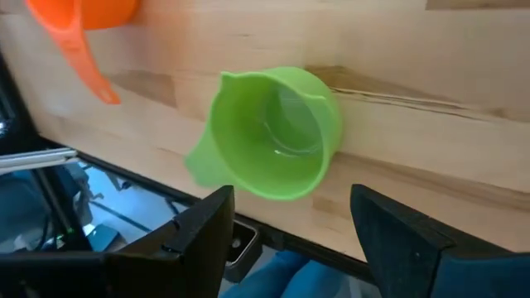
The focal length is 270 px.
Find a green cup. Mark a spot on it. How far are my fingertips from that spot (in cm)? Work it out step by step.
Where the fingertips would meet: at (297, 196), depth: about 10.9 cm
Green cup: at (273, 132), depth: about 20.4 cm
Ahead = object depth - fingertip depth = 20.4 - 10.9 = 9.5 cm
Right of the fingertips: about -0.9 cm
Down from the fingertips: about -3.3 cm
Total distance = sqrt(ahead^2 + right^2 + down^2) = sqrt(9.5^2 + (-0.9)^2 + (-3.3)^2) = 10.1 cm
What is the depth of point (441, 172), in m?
0.16
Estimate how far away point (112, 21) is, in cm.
21.6
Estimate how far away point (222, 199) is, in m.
0.09
